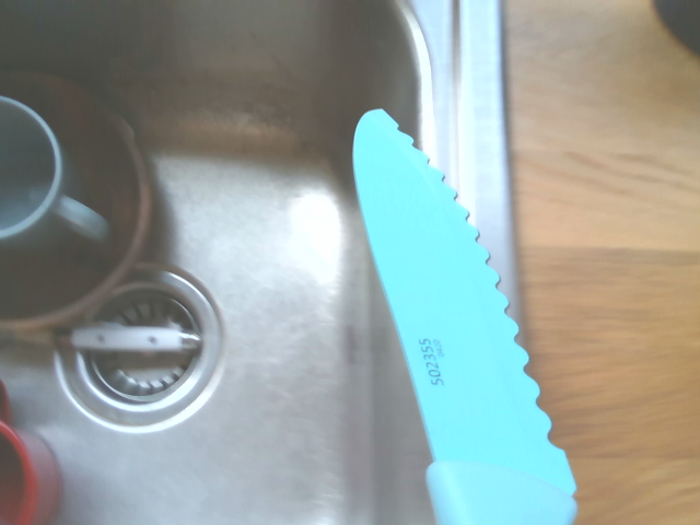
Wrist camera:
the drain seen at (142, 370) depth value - 49 centimetres
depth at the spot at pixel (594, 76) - 36 centimetres
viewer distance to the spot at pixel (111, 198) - 47 centimetres
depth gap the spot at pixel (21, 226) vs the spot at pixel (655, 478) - 8 centimetres
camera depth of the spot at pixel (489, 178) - 32 centimetres
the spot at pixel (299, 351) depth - 49 centimetres
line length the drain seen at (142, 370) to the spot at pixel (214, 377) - 6 centimetres
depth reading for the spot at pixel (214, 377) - 48 centimetres
